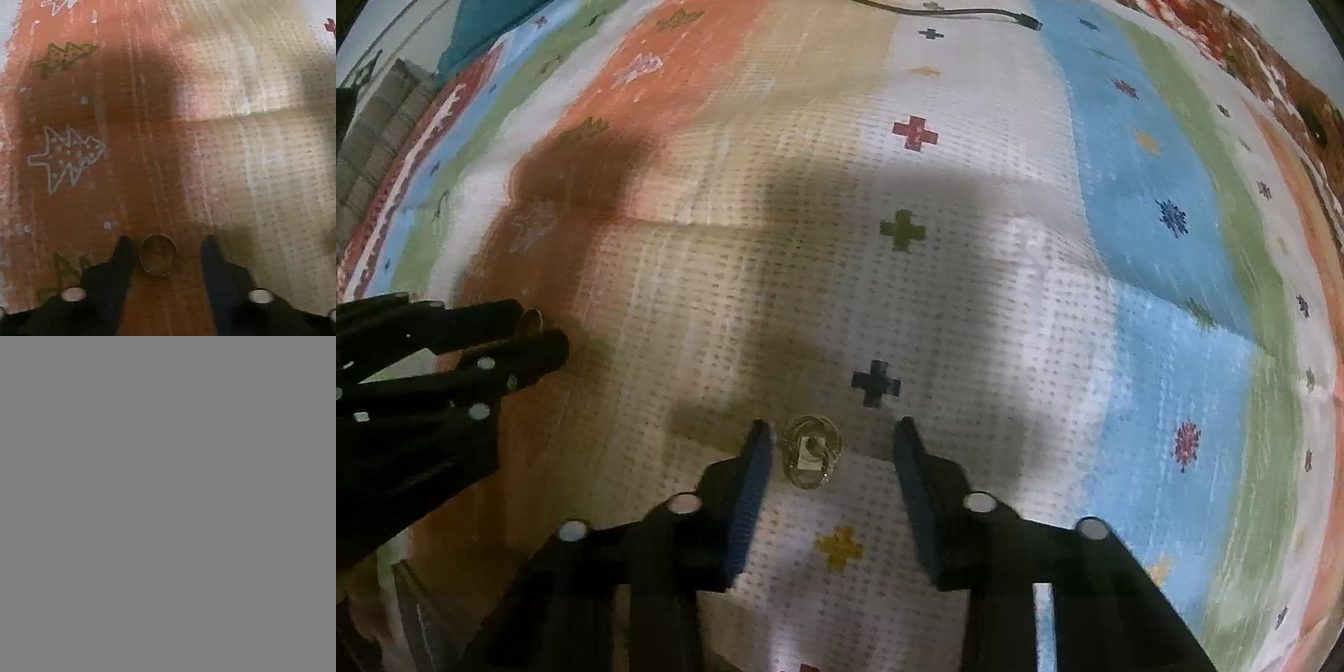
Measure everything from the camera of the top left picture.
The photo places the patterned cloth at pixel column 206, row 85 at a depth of 5.6 inches.
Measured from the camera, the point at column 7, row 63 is 5.7 inches away.
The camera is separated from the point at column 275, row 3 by 6.4 inches.
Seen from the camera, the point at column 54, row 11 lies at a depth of 6.2 inches.
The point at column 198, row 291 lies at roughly 4.5 inches from the camera.
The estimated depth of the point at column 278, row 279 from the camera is 4.7 inches.
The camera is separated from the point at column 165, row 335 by 4.2 inches.
